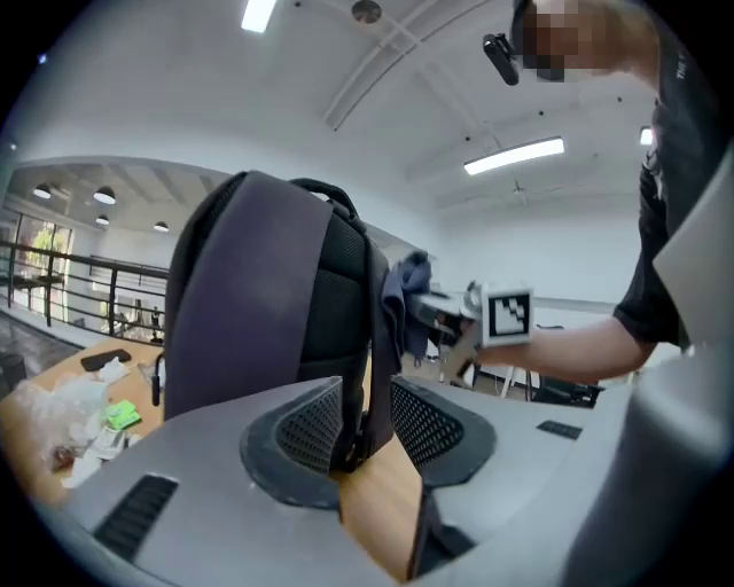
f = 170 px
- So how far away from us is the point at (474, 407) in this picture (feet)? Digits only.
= 0.2
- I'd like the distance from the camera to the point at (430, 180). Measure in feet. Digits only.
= 8.6
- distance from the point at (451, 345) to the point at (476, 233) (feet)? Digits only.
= 12.1
